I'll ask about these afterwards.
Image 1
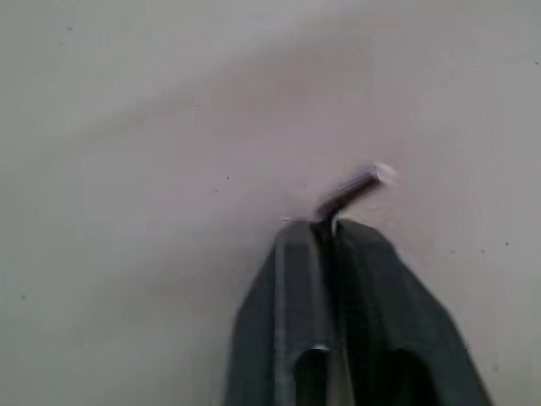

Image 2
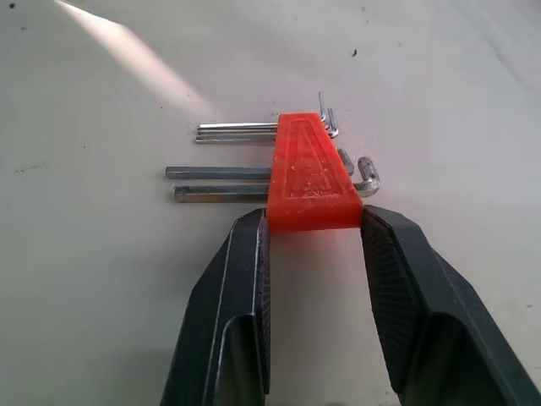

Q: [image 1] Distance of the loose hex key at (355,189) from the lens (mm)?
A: The camera sees the loose hex key at (355,189) at a depth of 98mm.
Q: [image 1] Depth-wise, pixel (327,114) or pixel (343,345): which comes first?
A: Pixel (327,114) and pixel (343,345) differ in depth, and the closer of them is pixel (343,345).
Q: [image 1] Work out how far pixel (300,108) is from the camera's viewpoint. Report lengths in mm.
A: The camera is separated from pixel (300,108) by 116mm.
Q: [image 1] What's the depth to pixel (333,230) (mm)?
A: Pixel (333,230) lies at roughly 87mm from the camera.
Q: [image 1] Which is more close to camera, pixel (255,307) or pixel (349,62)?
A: Of pixel (255,307) and pixel (349,62), the camera is closer to pixel (255,307).
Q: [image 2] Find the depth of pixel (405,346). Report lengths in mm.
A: The estimated depth of pixel (405,346) from the camera is 64mm.
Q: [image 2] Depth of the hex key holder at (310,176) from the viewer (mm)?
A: Along the camera's viewing axis, the hex key holder at (310,176) is 100mm out.
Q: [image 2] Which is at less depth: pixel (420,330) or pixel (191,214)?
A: Of pixel (420,330) and pixel (191,214), the shallower in depth is pixel (420,330).
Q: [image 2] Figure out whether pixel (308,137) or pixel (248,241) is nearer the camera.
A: Of pixel (248,241) and pixel (308,137), nearest the camera position is pixel (248,241).
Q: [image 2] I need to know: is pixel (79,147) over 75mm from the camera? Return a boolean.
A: true
